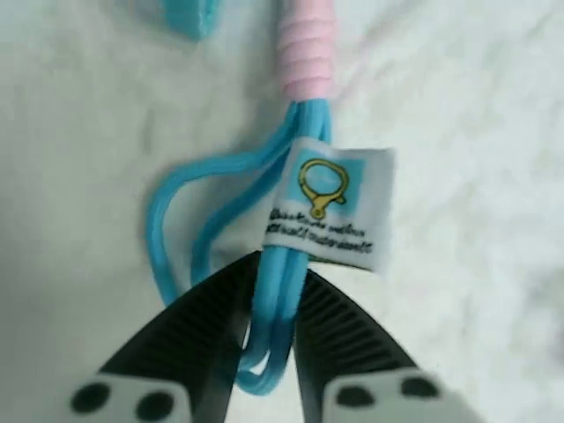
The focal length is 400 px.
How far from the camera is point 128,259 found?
13.6cm

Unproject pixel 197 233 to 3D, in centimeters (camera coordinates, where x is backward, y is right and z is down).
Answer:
(-13.9, -3.3, 0.8)

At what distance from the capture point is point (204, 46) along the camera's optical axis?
0.421 feet

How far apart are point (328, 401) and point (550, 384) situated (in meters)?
0.118

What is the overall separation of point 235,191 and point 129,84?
4.8cm

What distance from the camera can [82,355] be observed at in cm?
13.8

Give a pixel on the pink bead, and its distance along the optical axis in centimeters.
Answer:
[307, 53], 12.1 centimeters

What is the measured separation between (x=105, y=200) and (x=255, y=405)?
0.090 meters

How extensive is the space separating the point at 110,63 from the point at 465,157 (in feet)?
0.391

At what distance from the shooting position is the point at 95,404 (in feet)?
0.241

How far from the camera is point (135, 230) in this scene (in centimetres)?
13.5

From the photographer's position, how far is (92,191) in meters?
0.131

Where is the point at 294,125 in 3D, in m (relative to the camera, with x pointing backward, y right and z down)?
(-0.128, 0.001, -0.028)

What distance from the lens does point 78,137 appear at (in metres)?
0.128

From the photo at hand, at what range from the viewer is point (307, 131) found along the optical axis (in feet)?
0.405

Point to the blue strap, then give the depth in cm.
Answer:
[204,167], 13.1 cm

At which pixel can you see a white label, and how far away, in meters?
(330, 207), 0.113 meters
